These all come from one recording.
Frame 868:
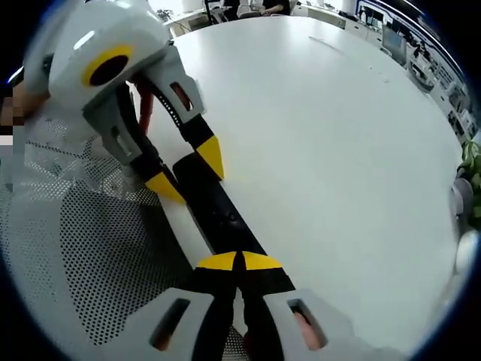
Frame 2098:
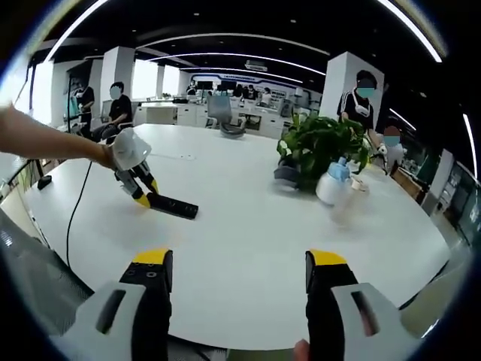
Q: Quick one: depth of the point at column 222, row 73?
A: 203.8 inches.
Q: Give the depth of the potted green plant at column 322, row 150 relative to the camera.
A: 19.9 inches.
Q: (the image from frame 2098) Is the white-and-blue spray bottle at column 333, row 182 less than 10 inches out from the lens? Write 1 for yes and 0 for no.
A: 0
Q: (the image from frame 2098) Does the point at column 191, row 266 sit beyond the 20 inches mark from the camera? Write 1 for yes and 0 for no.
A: 0
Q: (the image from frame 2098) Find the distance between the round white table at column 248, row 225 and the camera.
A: 15.6 inches.
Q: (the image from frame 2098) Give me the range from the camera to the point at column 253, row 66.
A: 180.8 inches.
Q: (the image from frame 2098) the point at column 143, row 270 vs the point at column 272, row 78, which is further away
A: The point at column 272, row 78.
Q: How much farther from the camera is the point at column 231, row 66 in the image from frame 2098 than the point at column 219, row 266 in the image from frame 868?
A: 194.0 inches.
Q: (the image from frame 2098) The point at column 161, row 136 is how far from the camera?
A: 37.6 inches.
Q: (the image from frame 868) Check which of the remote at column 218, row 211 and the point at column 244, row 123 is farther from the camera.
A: The point at column 244, row 123.
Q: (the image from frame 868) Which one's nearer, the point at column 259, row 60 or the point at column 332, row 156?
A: The point at column 332, row 156.
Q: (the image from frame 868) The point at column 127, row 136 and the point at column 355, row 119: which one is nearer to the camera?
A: The point at column 127, row 136.
